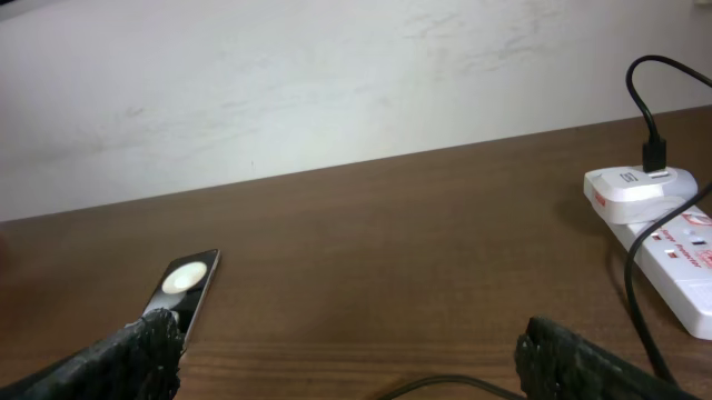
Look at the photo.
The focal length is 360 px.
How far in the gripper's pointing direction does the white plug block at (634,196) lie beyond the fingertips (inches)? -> 8.1
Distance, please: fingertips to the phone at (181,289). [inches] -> 15.4
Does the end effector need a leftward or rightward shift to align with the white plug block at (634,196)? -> right
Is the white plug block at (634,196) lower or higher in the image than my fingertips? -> higher
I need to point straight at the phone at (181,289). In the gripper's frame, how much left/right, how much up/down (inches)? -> 8.0 to the left, 7.9 down
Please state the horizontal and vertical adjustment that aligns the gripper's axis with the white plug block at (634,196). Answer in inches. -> 9.3 to the right, 2.0 down
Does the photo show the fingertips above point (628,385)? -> yes
